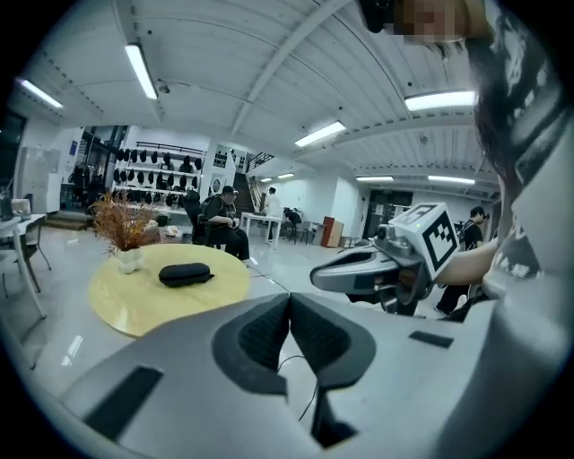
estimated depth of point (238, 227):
1.90 metres
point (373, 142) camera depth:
2.37 metres
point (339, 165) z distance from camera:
4.02 metres
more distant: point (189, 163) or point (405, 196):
point (405, 196)
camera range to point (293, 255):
2.99 metres
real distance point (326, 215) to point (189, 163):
4.02 metres
